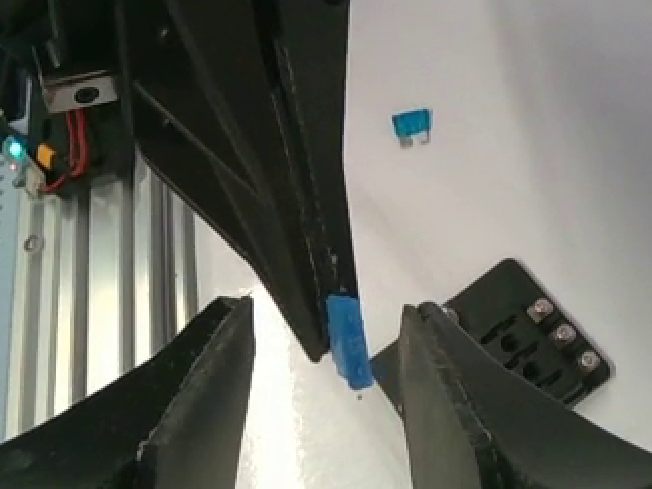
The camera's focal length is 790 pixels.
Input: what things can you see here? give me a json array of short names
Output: ["black gripper jaws", "black arm or tool", "blue piece at the tool's tip", "blue blade fuse", "black block with screws", "ridged metal rail", "red wires", "white surface"]
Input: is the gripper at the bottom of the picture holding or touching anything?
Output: it doesn't look like it, its jaws are open on either side of a blue piece at the tip of another black arm or tool.
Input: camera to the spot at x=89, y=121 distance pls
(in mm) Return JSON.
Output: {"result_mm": 486}
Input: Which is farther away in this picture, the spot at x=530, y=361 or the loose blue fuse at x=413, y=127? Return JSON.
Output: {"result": "loose blue fuse at x=413, y=127"}
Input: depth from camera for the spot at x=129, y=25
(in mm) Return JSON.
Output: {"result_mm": 178}
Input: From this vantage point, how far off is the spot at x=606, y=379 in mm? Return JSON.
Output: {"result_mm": 334}
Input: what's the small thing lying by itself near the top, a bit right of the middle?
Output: a blue blade fuse
